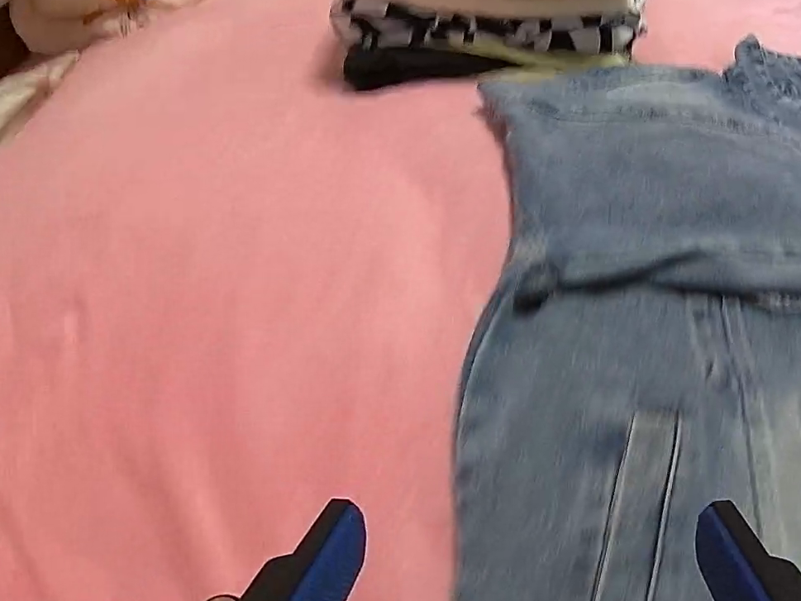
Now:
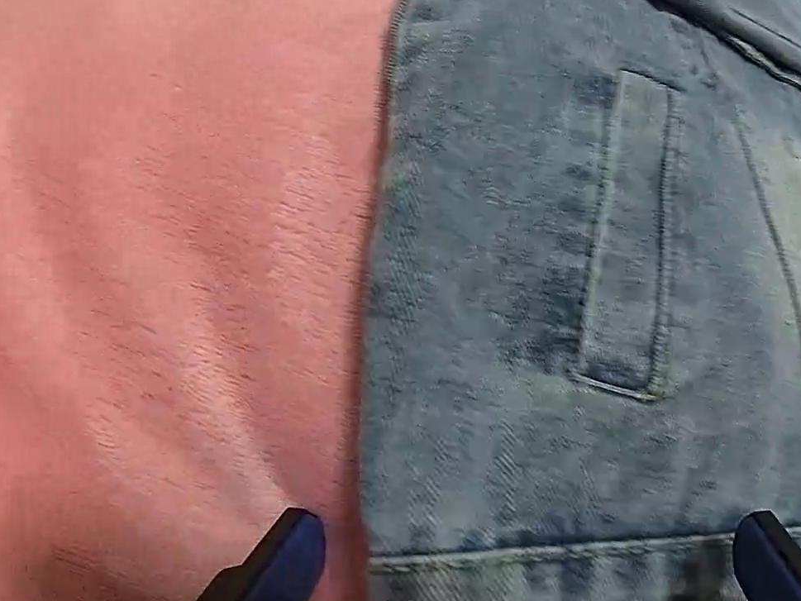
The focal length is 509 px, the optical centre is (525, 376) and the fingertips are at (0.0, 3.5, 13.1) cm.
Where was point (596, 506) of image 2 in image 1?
out of view
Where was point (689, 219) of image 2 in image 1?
[678, 543]
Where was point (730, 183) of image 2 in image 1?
[725, 491]
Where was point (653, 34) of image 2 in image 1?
[671, 343]
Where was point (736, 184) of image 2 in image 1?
[732, 489]
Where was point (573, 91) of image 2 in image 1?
[590, 456]
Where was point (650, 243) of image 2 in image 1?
[642, 573]
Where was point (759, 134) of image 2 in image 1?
[770, 415]
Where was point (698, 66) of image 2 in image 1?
[715, 360]
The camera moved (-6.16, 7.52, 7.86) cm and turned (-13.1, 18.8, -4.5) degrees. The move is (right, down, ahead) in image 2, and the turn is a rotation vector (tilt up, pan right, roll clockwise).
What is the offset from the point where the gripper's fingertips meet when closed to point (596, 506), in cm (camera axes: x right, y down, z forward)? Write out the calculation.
In image 1: out of view, so can't triangulate
Depth by eye ≈ 11.1 cm
Right of the camera = (x - centre x) · depth / focal length = (596 - 525) · 11.1 / 509 = 1.5 cm
Down from the camera = (y - centre y) · depth / focal length = (506 - 376) · 11.1 / 509 = 2.8 cm
From the fingertips = (right, down, depth) - fingertips = (1.5, 2.8, 11.1) - (0.0, 3.5, 13.1) = (1.5, -0.7, -2.0) cm
Is that point where the fingertips would close? maybe
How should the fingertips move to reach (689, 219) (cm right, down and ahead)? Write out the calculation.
In image 1: (678, 543)
Lens distortion: too large to triangulate
Depth by eye ≈ 14.6 cm
Right of the camera ≈ 5.1 cm
Down from the camera ≈ -4.8 cm
From the fingertips = (right, down, depth) - fingertips = (5.1, -4.8, 14.6) - (0.0, 3.5, 13.1) = (5.1, -8.3, 1.5) cm
Is that point where the fingertips would close? no
